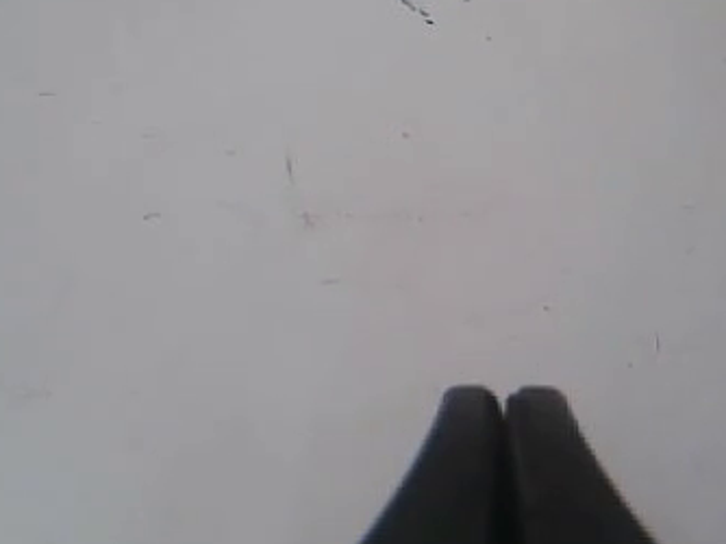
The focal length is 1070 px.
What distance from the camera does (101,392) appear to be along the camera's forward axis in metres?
0.250

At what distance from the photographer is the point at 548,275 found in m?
0.286

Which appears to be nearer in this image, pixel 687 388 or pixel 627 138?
pixel 687 388

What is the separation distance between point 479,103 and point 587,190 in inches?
1.72

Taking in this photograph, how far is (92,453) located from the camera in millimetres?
240

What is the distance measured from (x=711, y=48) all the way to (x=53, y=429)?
0.234 metres

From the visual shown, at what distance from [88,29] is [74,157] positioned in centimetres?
5.0

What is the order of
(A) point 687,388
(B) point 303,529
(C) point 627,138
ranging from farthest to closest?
(C) point 627,138, (A) point 687,388, (B) point 303,529

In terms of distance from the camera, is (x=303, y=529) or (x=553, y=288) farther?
(x=553, y=288)

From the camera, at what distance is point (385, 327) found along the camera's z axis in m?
0.270

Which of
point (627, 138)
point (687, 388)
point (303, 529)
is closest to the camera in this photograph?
point (303, 529)

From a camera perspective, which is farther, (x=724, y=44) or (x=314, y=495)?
(x=724, y=44)

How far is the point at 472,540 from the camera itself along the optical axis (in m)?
0.086

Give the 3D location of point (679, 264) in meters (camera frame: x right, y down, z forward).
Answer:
(0.088, -0.002, 0.292)

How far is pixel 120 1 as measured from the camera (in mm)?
330

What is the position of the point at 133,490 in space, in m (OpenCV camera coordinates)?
(-0.047, 0.045, 0.236)

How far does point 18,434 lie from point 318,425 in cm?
6.3

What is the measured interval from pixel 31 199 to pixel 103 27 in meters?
0.067

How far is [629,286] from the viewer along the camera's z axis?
0.287 m

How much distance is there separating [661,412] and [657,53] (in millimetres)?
133

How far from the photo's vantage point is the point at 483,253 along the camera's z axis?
0.288m

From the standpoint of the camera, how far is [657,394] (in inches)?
10.54

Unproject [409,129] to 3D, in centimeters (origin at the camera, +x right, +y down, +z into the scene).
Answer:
(1.3, -4.2, 31.1)
